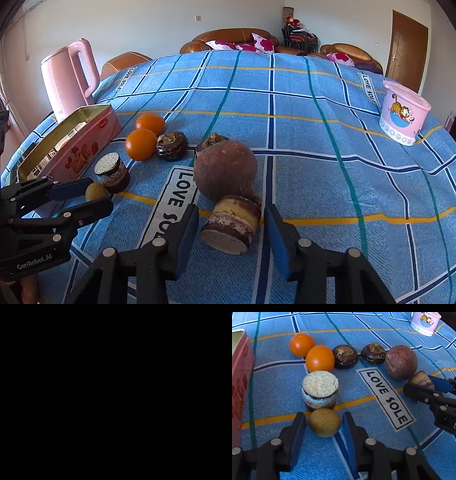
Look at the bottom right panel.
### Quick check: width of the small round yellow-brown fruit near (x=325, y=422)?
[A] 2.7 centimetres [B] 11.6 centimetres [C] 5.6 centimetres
[A]

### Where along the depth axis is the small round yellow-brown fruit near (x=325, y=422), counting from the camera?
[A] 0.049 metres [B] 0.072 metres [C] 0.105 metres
[C]

